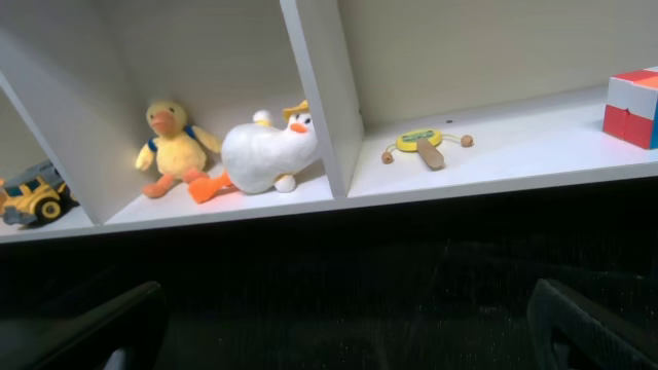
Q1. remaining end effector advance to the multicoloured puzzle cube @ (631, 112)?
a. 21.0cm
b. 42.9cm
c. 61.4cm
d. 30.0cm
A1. a.

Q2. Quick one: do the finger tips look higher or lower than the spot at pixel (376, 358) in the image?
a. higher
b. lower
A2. a.

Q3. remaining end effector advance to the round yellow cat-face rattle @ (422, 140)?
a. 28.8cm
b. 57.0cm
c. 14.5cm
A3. a.

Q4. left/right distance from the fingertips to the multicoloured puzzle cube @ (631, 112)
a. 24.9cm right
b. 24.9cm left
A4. a.

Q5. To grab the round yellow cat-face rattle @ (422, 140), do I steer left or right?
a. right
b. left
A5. a.

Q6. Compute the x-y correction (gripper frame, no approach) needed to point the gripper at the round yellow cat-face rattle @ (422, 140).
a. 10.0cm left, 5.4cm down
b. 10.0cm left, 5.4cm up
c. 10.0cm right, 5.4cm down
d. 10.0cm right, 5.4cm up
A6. c.

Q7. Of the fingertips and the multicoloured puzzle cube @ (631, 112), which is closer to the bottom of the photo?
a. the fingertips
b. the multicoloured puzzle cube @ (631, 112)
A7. a.

